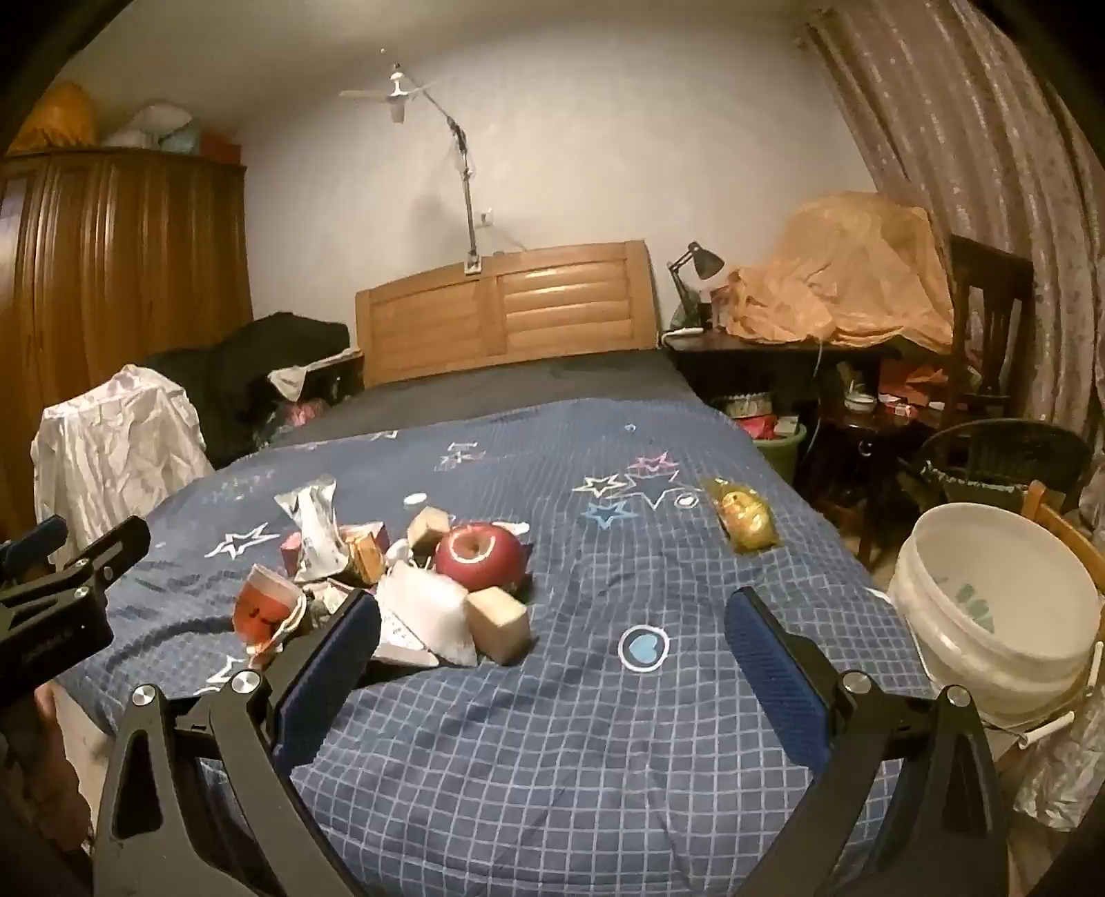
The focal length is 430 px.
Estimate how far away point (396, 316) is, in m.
1.933
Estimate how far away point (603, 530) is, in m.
0.435
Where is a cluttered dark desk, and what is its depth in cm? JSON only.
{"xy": [794, 359], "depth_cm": 119.8}
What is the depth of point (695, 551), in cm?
36.9
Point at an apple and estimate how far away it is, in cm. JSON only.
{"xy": [480, 555], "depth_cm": 34.1}
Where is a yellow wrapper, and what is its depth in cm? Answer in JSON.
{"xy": [742, 514], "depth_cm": 36.5}
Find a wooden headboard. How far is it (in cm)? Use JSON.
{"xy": [504, 307], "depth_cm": 186.4}
